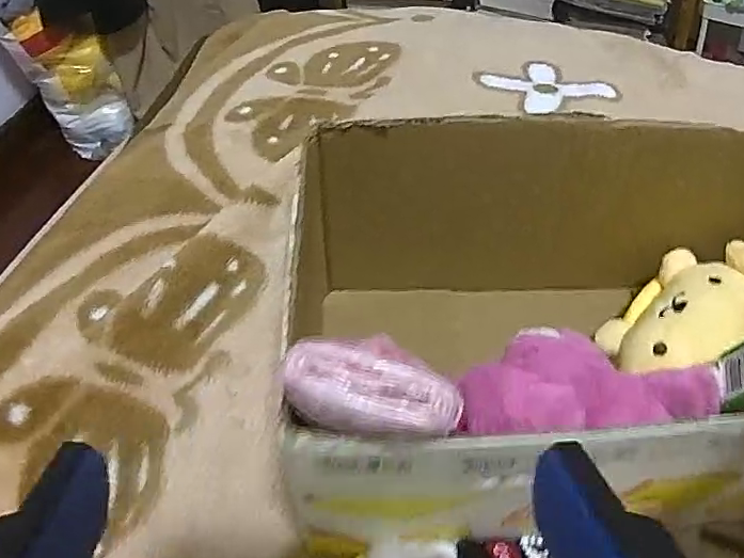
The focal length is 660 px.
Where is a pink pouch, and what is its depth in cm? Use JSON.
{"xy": [373, 386], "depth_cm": 15.5}
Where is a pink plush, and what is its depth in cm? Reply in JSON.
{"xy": [578, 386], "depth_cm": 22.3}
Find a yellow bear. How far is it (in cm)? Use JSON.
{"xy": [706, 306], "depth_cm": 26.0}
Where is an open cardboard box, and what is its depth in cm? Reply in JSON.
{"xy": [556, 210], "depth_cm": 29.4}
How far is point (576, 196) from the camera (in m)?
0.286
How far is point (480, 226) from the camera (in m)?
0.303
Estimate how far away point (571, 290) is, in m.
0.336
